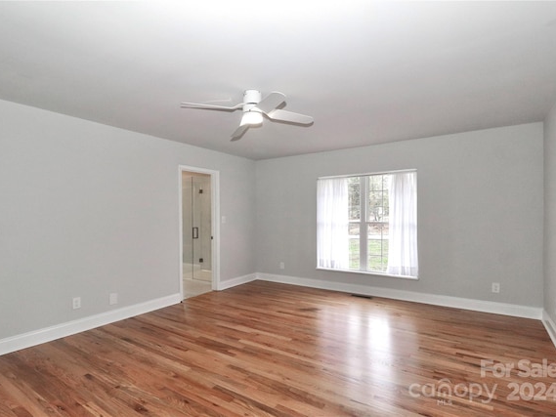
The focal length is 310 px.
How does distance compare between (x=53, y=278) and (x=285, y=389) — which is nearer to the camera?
(x=285, y=389)

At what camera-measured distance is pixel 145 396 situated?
7.43 ft

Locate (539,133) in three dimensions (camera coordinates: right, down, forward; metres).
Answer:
(3.24, -0.93, 3.93)

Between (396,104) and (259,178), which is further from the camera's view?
(259,178)

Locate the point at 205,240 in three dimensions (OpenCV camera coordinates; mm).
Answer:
(-1612, 716, 6809)

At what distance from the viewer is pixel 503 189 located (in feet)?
13.6

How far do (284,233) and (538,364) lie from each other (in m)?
3.98

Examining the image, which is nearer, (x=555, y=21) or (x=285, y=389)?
(x=555, y=21)

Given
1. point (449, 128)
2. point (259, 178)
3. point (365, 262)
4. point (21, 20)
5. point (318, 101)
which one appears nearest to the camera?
point (21, 20)

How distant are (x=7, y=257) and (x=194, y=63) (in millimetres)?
2652

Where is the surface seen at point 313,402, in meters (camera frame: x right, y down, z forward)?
(0.25, 1.38, 2.20)

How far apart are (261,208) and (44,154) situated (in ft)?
12.5

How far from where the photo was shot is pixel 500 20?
1.79 m

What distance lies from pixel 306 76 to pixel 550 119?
2.92m

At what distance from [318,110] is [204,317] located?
115 inches

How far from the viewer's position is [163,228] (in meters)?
4.51

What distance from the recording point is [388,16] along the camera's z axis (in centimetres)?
172

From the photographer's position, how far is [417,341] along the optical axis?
3.26m

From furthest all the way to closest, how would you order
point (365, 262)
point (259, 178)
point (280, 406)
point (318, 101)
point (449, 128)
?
point (259, 178), point (365, 262), point (449, 128), point (318, 101), point (280, 406)

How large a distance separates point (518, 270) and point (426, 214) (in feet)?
4.19

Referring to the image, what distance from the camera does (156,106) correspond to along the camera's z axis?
123 inches

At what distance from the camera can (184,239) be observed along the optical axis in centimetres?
727

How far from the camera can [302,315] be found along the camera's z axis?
4.06 m
